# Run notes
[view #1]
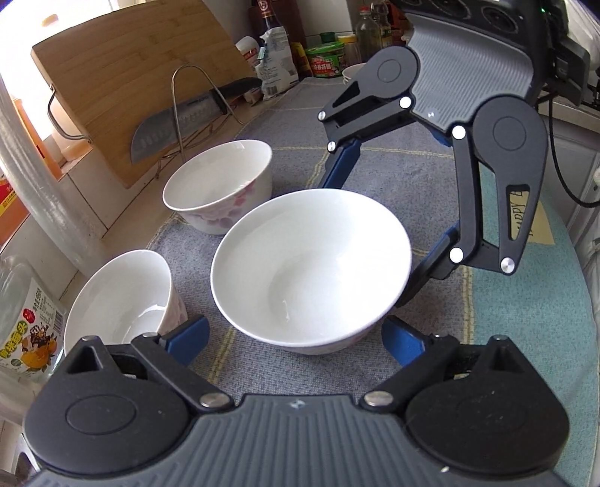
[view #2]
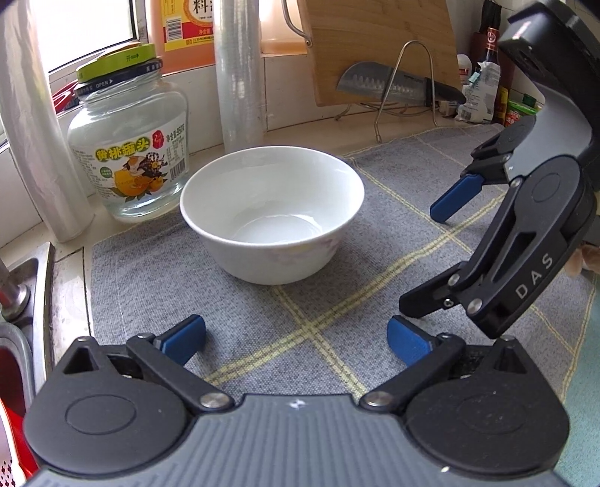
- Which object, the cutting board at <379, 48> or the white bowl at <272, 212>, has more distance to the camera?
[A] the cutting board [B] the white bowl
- A
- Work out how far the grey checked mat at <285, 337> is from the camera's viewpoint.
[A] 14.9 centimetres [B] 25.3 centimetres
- A
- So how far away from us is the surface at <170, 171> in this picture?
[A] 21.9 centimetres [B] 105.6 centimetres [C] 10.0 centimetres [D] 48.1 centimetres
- A
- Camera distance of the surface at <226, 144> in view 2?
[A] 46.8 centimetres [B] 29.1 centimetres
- B
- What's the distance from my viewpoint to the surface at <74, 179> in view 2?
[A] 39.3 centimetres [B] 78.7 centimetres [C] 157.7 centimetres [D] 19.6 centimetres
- D
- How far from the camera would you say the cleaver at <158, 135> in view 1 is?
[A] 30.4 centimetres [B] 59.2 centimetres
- A
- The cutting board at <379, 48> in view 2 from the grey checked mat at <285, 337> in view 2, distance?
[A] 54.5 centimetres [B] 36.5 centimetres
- B
